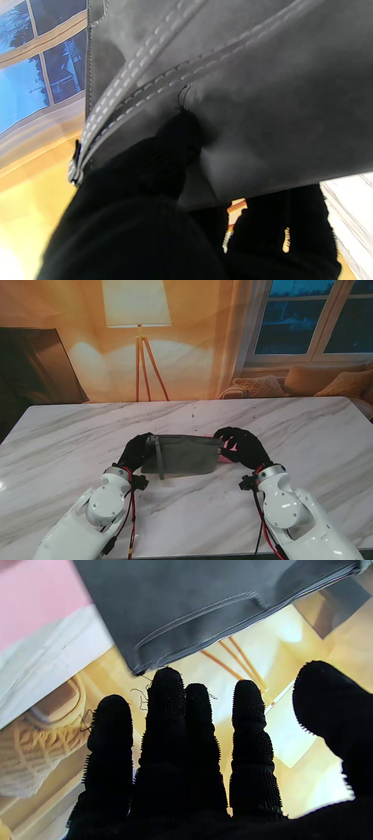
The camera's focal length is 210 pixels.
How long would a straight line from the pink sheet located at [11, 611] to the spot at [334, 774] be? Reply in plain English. Around 0.776 m, point to point.
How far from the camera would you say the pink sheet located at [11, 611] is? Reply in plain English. Around 0.243 m.
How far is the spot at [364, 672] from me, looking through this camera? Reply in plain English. I'd estimate 0.702 m.
